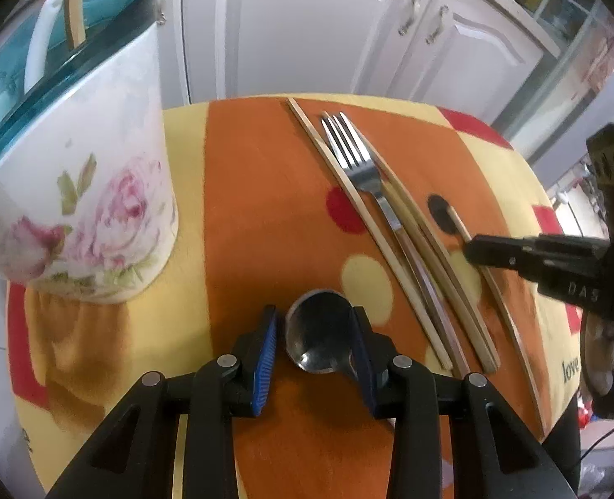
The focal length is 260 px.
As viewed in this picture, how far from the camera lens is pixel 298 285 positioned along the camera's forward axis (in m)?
0.136

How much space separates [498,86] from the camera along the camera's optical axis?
469 mm

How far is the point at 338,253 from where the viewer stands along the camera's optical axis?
0.148 metres

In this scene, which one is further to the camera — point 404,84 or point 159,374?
point 404,84

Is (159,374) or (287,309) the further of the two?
(287,309)

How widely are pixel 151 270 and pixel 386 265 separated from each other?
0.134 m

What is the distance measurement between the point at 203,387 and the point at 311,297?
0.064 metres

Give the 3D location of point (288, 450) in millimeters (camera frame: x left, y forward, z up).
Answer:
(10, 98, -100)

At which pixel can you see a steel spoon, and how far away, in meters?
(316,335), 0.112 meters

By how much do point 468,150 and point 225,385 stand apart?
0.302 m

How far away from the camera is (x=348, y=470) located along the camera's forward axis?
9.7cm

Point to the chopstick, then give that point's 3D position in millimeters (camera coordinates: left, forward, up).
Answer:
[511,323], at (-158, 145, -56)

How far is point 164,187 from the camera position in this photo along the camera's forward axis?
100 millimetres

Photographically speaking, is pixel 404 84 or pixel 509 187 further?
pixel 404 84

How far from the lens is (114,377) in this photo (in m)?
0.096

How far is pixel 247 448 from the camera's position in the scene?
0.096m

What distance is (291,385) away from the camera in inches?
4.49

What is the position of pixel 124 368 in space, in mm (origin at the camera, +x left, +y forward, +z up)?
(98, 100, -62)

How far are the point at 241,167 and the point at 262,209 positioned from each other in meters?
0.037
